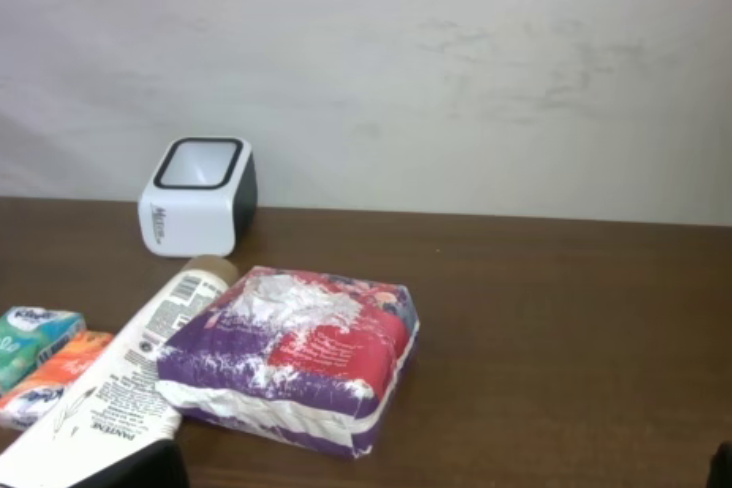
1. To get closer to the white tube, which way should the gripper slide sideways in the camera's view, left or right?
left
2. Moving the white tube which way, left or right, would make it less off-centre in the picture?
right
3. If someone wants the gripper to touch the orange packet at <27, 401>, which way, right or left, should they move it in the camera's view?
left
